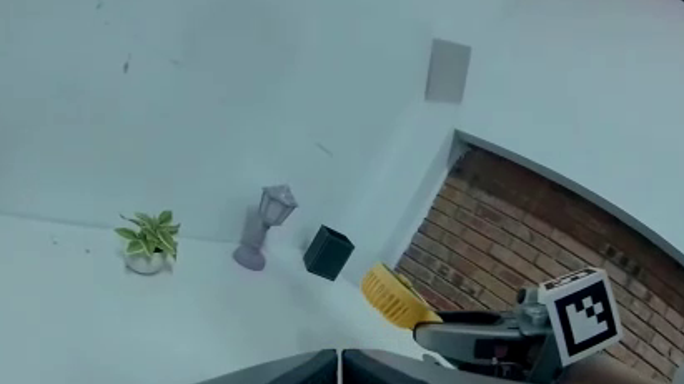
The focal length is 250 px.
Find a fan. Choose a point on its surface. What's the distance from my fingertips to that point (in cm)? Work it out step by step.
Where the fingertips would meet: at (351, 341), depth ≈ 11.0 cm
Fan: at (393, 295), depth ≈ 25.7 cm
Ahead = object depth - fingertip depth = 25.7 - 11.0 = 14.7 cm
Right of the fingertips ≈ 5.5 cm
Down from the fingertips ≈ 2.0 cm
Total distance = √(ahead² + right² + down²) = √(14.7² + 5.5² + 2.0²) = 15.8 cm
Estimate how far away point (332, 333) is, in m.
0.45
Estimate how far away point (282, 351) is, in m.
0.34
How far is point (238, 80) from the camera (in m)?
0.39
